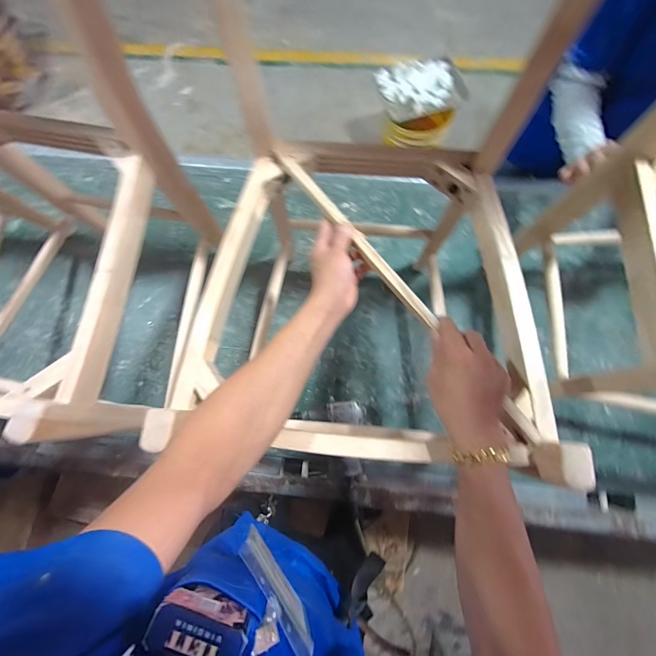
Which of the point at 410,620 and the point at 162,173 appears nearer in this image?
the point at 162,173

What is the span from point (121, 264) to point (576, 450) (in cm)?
59.3

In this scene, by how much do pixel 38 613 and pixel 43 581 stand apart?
0.01 meters

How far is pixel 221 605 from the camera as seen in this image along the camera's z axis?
0.20 m

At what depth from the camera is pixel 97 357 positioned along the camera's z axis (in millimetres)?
402

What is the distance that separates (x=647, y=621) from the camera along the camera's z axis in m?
1.17

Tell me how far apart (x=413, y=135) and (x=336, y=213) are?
1.44 metres

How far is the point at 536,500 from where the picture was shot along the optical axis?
0.70 meters

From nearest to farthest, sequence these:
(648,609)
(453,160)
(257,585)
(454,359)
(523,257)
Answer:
(257,585)
(454,359)
(453,160)
(523,257)
(648,609)

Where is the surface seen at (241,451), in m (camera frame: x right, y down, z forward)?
(-0.084, 0.121, 0.300)

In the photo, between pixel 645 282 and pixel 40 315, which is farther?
pixel 40 315

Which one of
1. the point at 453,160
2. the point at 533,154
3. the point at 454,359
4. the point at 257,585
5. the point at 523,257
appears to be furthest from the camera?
the point at 533,154

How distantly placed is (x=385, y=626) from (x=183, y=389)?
142.8 cm

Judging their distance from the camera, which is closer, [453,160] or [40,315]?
[453,160]

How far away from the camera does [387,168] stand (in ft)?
1.60

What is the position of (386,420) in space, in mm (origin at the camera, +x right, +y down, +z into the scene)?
(142, 226, 753)

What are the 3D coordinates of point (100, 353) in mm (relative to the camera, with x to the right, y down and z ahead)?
(-302, 34, 406)

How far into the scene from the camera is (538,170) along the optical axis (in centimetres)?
101.8

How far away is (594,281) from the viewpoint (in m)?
0.84

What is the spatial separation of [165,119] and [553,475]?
248.6 cm

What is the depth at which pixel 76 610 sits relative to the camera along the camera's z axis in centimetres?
16.3

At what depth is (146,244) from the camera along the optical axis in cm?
83.3

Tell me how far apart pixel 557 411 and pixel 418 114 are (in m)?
1.39
